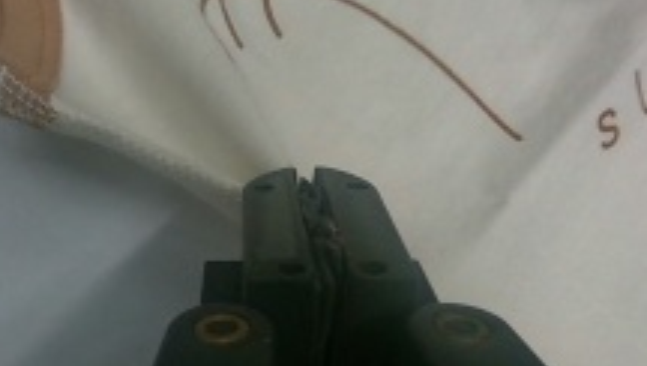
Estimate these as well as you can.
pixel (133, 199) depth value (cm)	12.0
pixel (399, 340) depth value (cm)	7.7
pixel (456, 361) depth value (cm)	7.0
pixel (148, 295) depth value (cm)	11.7
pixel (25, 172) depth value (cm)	12.2
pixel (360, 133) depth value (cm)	13.8
